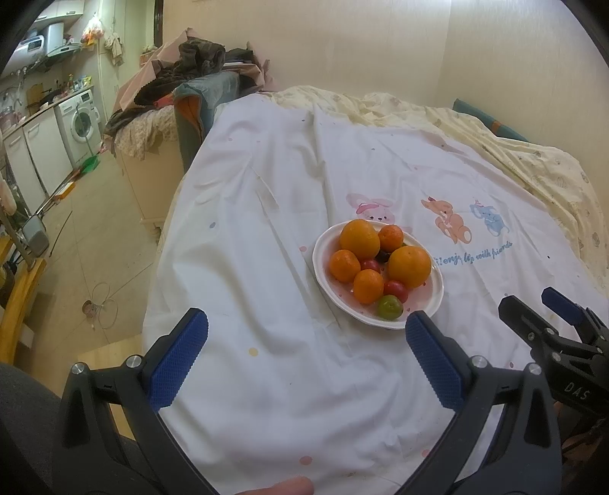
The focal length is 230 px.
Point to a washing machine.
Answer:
(81,122)

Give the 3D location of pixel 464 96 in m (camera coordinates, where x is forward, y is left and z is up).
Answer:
(1.152, -1.149, 1.070)

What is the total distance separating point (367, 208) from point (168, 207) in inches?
30.28

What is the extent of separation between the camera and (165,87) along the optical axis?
0.53 m

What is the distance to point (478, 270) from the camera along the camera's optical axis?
33.8cm

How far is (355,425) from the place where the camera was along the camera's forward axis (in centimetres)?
17.3

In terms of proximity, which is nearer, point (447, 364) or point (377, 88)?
point (447, 364)

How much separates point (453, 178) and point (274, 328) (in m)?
0.63

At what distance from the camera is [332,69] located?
1.24 metres

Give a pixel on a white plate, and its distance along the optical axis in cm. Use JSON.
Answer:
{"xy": [324, 244], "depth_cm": 33.6}

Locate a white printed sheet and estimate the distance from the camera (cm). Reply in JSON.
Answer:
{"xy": [267, 229], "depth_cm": 34.6}

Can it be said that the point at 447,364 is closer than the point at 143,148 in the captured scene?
Yes

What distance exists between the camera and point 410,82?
1322 millimetres

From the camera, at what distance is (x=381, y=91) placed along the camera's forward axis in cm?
137.7

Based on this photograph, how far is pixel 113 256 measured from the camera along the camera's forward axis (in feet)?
2.83

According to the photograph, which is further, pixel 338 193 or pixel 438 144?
pixel 438 144

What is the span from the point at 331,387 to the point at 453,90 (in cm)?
197.3

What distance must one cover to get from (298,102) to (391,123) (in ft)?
1.34

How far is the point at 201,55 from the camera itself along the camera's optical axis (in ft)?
1.76

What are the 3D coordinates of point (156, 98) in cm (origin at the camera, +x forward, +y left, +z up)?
(53.3, 48.5, 47.2)

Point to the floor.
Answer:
(99,244)
